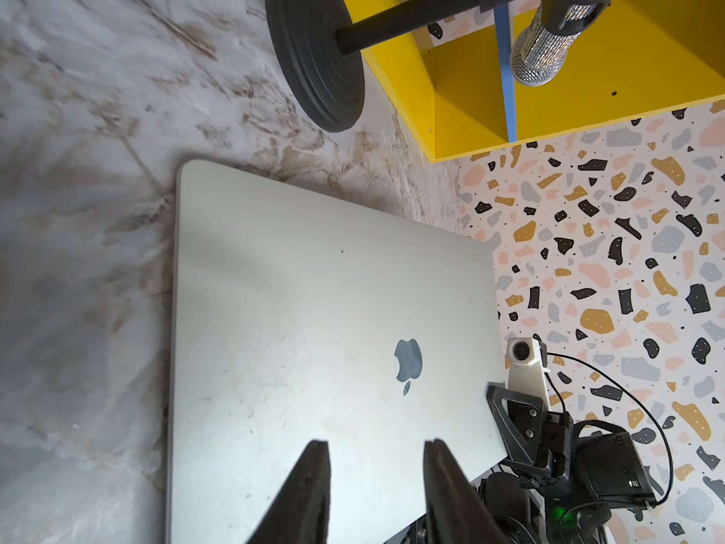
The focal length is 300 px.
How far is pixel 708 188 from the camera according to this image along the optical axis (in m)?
0.603

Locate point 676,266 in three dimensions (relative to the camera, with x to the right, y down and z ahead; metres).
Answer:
(0.669, -0.011, 0.608)

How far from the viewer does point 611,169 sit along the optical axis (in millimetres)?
681

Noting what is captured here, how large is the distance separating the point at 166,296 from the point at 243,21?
0.159m

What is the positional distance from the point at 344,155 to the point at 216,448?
23.5 cm

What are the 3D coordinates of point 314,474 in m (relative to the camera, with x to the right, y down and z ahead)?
(-0.012, 0.049, 0.078)

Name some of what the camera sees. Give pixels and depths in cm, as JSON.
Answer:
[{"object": "grey apple logo", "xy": [408, 360], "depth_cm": 23.7}]

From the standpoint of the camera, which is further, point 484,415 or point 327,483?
point 484,415

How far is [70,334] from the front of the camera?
11.7cm

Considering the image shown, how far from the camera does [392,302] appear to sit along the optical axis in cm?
23.4

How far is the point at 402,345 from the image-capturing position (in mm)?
233

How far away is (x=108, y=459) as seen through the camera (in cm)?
12.2

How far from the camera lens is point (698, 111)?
0.623 m

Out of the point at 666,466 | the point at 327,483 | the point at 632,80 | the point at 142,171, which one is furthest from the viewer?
the point at 666,466

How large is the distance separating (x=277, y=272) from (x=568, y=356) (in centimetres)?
67.5

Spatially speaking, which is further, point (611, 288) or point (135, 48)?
point (611, 288)

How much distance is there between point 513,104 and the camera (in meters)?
0.388

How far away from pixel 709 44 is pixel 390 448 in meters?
0.589
